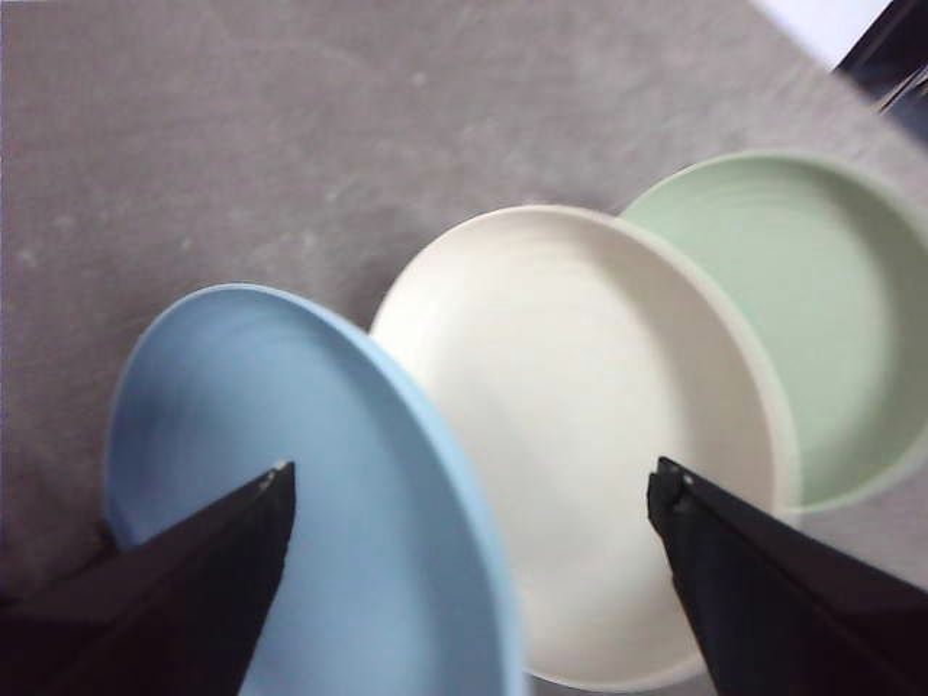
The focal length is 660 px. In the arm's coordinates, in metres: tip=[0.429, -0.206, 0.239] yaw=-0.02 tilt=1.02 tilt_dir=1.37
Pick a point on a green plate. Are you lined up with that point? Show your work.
Green plate: at (817, 253)
Going straight down, the gripper lands at: (382, 622)
Gap right in the image: about 0.225 m
Gap up in the image: about 0.205 m
Image right, in the arm's axes = (cos(yaw), sin(yaw)) = (cos(-0.02), sin(-0.02)) = (1.000, -0.020)
Image up, in the arm's axes = (-sin(yaw), cos(yaw)) = (0.020, 1.000)
Move = gap right * image right + gap up * image up = 0.225 * (1.000, -0.020) + 0.205 * (0.020, 1.000) = (0.229, 0.200) m
New position = tip + move = (0.429, -0.206) + (0.229, 0.200) = (0.658, -0.006) m
Length of the move = sqrt(0.229^2 + 0.200^2) = 0.304 m
Lined up (within 0.02 m)? 0.304 >= 0.02, so no
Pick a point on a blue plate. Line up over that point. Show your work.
Blue plate: at (247, 377)
Going straight down, the gripper lands at: (382, 622)
Gap right in the image: about -0.059 m
Gap up in the image: about 0.080 m
Image right, in the arm's axes = (cos(yaw), sin(yaw)) = (cos(-0.02), sin(-0.02)) = (1.000, -0.020)
Image up, in the arm's axes = (-sin(yaw), cos(yaw)) = (0.020, 1.000)
Move = gap right * image right + gap up * image up = -0.059 * (1.000, -0.020) + 0.080 * (0.020, 1.000) = (-0.057, 0.081) m
New position = tip + move = (0.429, -0.206) + (-0.057, 0.081) = (0.372, -0.125) m
Length of the move = sqrt((-0.057)^2 + 0.081^2) = 0.099 m
Already lined up (within 0.02 m)? 0.099 >= 0.02, so no
